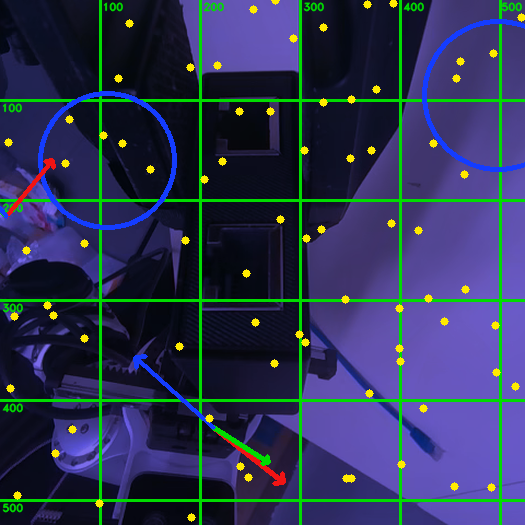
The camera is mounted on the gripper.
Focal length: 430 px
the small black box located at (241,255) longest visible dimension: 7.3 cm.
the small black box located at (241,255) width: 2.1 cm.
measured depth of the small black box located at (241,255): 7.2 cm.
